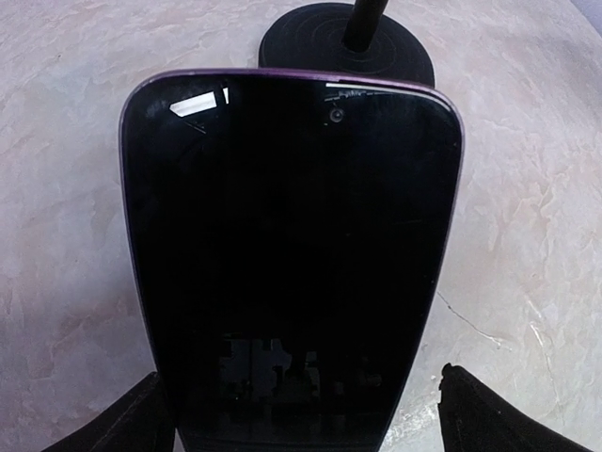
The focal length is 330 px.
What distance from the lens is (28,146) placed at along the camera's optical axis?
0.16 metres

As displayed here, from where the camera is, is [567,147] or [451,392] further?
[567,147]

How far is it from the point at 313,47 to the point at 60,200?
0.17 meters

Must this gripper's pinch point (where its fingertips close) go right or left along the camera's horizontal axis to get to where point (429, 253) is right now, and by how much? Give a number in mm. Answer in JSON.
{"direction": "right", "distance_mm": 27}

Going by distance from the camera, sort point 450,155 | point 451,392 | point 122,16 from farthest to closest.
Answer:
point 122,16
point 451,392
point 450,155

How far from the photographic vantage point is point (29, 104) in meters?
0.17

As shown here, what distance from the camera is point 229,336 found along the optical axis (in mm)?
74

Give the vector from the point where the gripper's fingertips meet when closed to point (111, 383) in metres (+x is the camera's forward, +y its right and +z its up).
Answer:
(0.032, -0.091, -0.023)

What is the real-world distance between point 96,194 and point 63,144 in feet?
0.16

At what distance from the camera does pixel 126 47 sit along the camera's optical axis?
0.19 meters

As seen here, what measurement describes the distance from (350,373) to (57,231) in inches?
6.37

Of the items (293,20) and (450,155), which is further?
(293,20)

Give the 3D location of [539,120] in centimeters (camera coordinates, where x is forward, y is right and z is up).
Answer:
(20.5, 18.6, 8.3)

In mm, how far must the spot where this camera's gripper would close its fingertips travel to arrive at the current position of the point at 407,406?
73

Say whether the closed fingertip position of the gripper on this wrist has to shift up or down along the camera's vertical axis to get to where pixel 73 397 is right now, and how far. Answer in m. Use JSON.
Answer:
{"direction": "down", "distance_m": 0.033}

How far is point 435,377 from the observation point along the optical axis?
0.466 ft

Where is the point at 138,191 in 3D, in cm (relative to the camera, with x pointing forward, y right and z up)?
(6.2, -3.3, 0.7)

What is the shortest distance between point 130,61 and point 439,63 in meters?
0.22

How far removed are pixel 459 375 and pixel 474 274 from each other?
0.287 feet

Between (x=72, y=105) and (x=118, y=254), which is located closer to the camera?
(x=118, y=254)

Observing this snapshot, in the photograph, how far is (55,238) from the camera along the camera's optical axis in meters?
0.14

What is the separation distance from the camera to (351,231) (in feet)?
0.22

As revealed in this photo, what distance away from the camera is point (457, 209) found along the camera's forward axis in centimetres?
17.1

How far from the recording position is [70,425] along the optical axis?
11.6 centimetres

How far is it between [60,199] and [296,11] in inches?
7.28

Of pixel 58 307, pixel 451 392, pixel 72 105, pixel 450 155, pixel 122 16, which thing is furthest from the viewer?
pixel 122 16

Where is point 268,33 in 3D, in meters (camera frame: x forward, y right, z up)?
(0.184, -0.021, 0.121)
